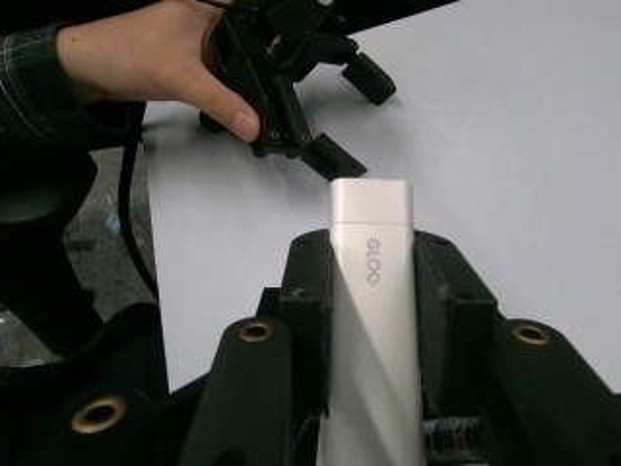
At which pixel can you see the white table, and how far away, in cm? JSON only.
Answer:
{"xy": [575, 183], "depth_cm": 25.5}

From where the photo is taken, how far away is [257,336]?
0.234ft

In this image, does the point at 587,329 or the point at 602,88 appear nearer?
the point at 587,329

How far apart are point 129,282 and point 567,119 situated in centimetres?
106.6

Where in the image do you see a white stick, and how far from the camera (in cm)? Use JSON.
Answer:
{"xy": [369, 292], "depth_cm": 9.4}

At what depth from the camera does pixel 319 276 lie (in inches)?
3.24

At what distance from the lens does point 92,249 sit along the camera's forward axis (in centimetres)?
120.7

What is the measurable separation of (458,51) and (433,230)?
0.203m

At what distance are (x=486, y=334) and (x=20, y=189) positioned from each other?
13.48 inches

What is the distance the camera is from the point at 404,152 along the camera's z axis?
11.77 inches

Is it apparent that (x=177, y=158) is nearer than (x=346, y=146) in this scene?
No

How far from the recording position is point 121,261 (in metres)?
1.158

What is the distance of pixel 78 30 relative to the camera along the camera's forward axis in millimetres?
260

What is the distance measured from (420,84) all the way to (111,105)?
238mm

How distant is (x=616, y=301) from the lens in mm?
205

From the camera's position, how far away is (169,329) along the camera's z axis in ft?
0.788

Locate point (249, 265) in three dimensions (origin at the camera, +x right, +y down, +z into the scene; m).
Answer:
(-0.037, 0.020, 0.261)

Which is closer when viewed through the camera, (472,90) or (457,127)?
(457,127)

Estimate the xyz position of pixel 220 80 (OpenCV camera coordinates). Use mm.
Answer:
(-56, -95, 265)
